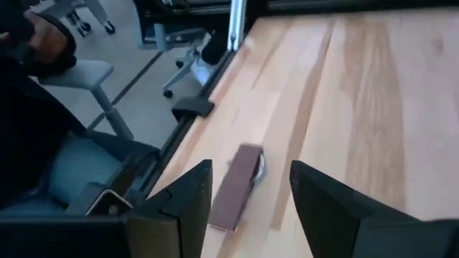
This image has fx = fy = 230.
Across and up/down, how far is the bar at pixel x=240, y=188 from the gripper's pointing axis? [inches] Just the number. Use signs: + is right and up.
-0.1, -2.5
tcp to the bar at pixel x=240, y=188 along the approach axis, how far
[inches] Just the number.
3.2
